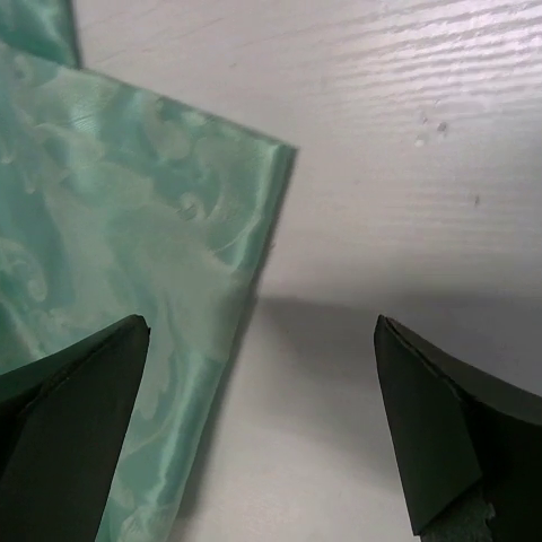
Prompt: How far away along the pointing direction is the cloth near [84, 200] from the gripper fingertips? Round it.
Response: 0.10 metres forward.

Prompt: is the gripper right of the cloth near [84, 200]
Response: yes

